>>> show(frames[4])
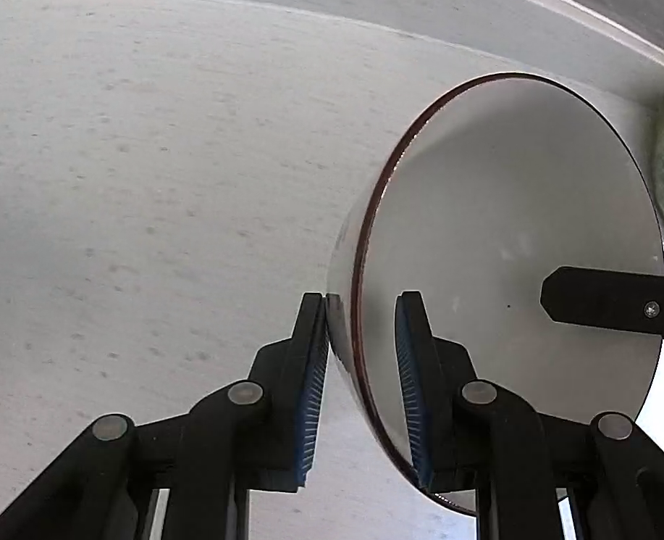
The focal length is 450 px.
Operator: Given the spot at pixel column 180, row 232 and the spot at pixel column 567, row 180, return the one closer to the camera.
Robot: The spot at pixel column 567, row 180
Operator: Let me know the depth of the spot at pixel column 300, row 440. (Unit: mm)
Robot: 77 mm
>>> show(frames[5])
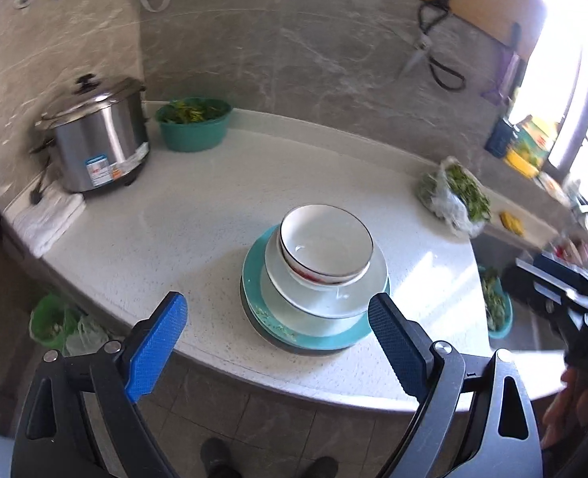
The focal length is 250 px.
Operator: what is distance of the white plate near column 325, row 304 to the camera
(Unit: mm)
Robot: 236 mm
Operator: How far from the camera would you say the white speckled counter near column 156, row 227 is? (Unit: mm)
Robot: 345 mm
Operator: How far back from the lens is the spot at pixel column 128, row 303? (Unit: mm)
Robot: 262 mm
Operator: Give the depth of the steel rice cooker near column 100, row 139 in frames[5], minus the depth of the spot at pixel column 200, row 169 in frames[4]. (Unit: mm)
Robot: 110 mm
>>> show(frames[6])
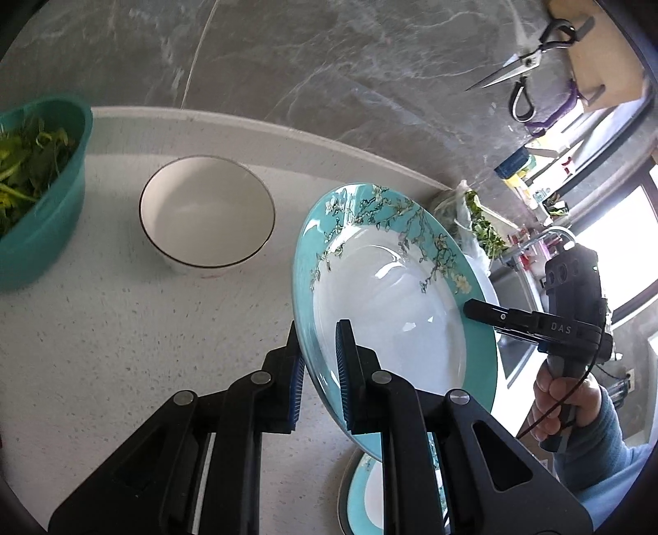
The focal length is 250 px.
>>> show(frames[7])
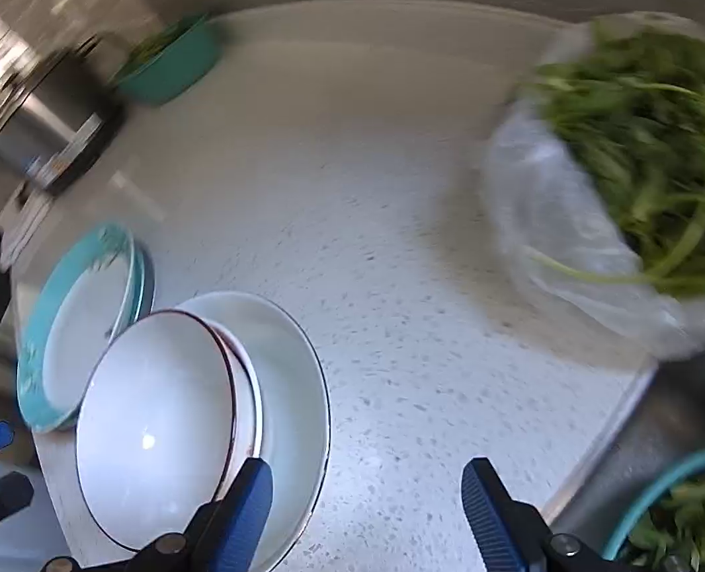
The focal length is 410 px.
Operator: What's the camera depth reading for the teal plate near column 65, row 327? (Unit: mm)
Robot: 334 mm
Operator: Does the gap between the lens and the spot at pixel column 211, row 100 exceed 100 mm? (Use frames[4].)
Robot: Yes
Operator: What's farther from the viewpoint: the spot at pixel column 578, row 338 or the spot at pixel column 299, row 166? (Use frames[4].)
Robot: The spot at pixel column 299, row 166
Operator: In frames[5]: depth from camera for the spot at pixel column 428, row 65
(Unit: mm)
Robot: 383 mm
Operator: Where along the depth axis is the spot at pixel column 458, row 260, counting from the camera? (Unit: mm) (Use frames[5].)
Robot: 405 mm
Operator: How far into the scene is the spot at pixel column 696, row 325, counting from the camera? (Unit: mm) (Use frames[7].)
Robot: 131 mm
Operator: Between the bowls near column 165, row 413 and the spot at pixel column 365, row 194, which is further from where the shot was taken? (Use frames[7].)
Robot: The spot at pixel column 365, row 194
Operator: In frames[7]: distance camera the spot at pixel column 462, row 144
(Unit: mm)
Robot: 273 mm
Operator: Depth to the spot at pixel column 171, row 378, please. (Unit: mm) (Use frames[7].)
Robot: 181 mm
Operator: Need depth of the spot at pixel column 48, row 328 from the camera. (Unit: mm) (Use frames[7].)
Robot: 337 mm
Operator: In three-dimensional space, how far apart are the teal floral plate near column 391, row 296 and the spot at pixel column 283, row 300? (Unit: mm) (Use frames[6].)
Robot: 126 mm
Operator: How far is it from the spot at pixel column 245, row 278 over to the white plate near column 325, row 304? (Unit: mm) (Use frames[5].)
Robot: 95 mm
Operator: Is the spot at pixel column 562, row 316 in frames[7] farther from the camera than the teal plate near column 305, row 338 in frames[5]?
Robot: No
